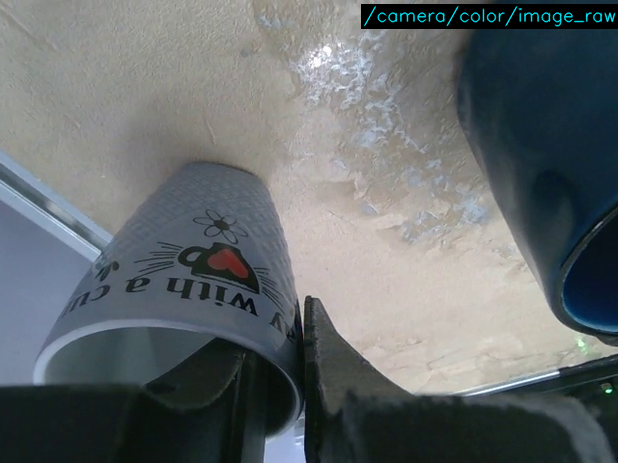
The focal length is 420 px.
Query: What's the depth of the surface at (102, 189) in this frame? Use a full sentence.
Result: The camera sees the surface at (102, 189) at a depth of 17.0cm.
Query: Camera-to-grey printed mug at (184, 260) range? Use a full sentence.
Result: The camera's distance to the grey printed mug at (184, 260) comes out to 10.3cm.
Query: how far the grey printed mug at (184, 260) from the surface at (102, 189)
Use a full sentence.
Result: Measured point to point, the grey printed mug at (184, 260) and the surface at (102, 189) are 8.9cm apart.
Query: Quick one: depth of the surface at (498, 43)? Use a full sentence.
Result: The surface at (498, 43) is at a depth of 12.0cm.
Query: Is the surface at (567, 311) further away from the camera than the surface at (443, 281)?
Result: No
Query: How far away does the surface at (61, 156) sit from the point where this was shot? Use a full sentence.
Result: The range from the camera to the surface at (61, 156) is 15.6cm.
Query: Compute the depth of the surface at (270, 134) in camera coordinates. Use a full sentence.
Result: The range from the camera to the surface at (270, 134) is 15.7cm.
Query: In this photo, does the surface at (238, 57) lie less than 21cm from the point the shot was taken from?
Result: Yes
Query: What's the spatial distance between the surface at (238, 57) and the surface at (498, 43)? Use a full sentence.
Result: The surface at (238, 57) and the surface at (498, 43) are 7.9cm apart.
